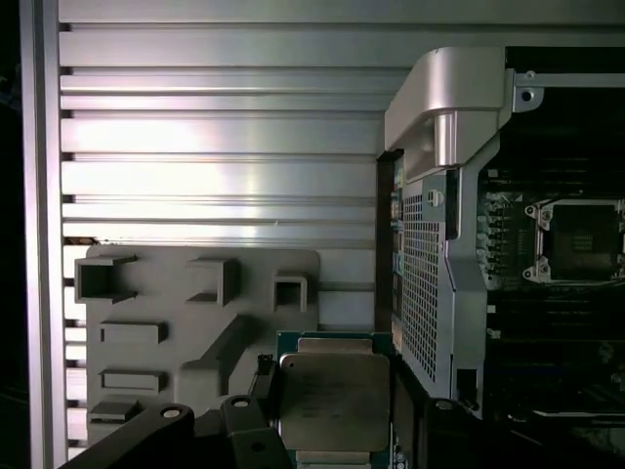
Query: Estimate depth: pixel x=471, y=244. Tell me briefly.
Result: Pixel x=471, y=244 is at a depth of 20.4 cm.
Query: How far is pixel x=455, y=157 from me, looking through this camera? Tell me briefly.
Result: Pixel x=455, y=157 has a depth from the camera of 19.2 cm.
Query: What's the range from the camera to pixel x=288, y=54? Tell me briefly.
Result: The camera is separated from pixel x=288, y=54 by 35.1 cm.
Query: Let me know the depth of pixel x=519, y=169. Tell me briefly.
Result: Along the camera's viewing axis, pixel x=519, y=169 is 33.2 cm out.
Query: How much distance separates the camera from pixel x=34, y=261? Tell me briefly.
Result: In camera coordinates, pixel x=34, y=261 has a depth of 36.7 cm.
